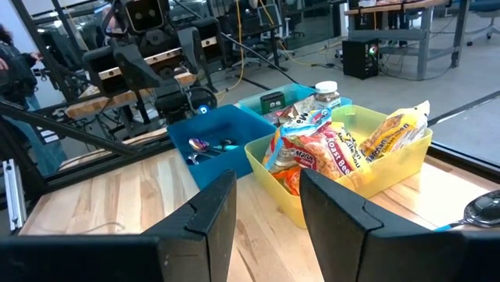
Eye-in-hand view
**Question:** Would the spoon @ (481, 211) be left of centre in a horizontally flipped copy of this image?
**Answer:** Yes

**Question:** Scanning sideways across the image, starting from which edge, left or right, would the bin @ (400, 164) turn up sooner?
**Answer:** Right

**Question:** I want a half-size crop that excludes the part of the bin @ (400, 164). Which half do I discard, right or left?
**Answer:** Right

